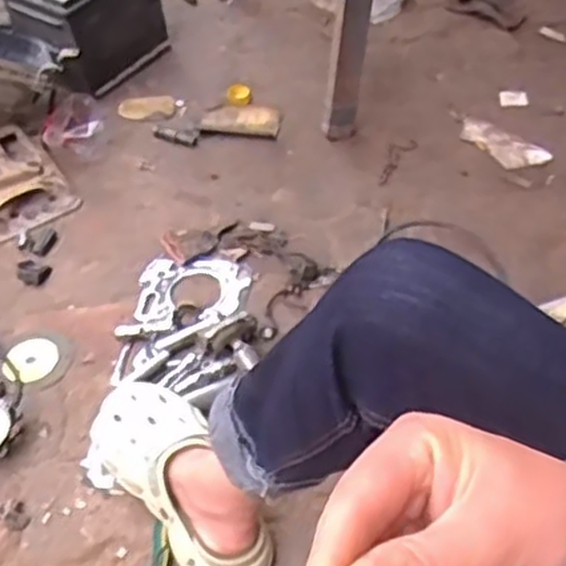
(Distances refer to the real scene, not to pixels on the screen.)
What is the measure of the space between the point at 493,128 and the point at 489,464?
107.8 centimetres

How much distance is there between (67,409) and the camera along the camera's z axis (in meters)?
0.993

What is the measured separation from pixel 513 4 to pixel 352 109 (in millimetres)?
482

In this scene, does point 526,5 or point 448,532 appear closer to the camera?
point 448,532

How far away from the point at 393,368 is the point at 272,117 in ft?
2.868

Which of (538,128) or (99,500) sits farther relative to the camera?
(538,128)

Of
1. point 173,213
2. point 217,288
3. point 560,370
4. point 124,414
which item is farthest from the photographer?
point 173,213

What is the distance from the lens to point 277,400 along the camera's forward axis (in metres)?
0.621

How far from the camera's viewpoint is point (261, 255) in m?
1.104

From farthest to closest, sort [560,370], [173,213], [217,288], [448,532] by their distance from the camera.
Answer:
[173,213] > [217,288] > [560,370] > [448,532]

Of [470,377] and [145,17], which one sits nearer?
[470,377]

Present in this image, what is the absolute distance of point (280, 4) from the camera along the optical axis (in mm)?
1498

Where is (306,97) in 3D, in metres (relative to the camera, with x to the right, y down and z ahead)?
(0.045, -0.318, 1.296)

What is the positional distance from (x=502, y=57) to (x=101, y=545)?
1.074 m

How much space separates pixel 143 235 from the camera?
1171mm

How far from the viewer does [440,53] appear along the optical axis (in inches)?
55.40

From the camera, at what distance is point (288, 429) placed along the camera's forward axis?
60.3cm

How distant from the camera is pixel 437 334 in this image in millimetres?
459

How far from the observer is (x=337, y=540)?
0.236 m

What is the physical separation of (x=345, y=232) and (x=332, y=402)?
0.645 metres

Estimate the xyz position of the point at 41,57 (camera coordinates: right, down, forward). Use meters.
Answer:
(-0.371, -0.357, 1.250)

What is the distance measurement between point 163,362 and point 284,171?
0.386m

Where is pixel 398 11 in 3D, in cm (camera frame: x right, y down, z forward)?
(23.1, -53.6, 145.6)
